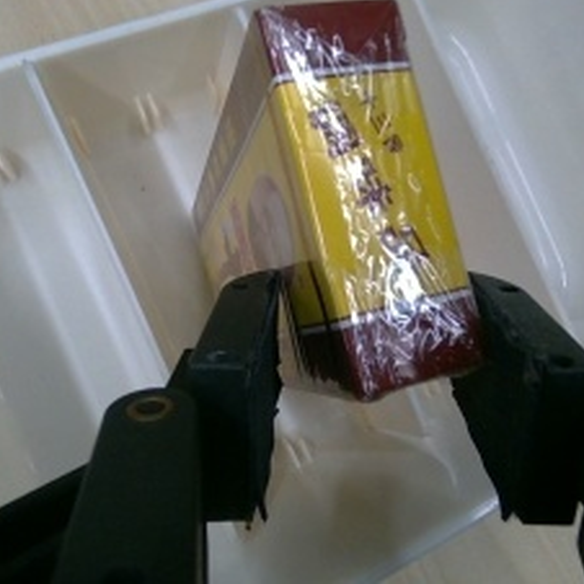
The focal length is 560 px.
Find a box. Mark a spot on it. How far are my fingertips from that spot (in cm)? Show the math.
Where the fingertips would meet: at (356, 306), depth ≈ 11.2 cm
Box: at (321, 205), depth ≈ 7.7 cm
Ahead = object depth - fingertip depth = 7.7 - 11.2 = -3.5 cm
Right of the fingertips ≈ -0.7 cm
Down from the fingertips ≈ -1.6 cm
Total distance = √(ahead² + right² + down²) = √((-3.5)² + (-0.7)² + (-1.6)²) = 3.9 cm
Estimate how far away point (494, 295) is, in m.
0.087
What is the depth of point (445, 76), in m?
0.224
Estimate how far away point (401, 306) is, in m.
0.079
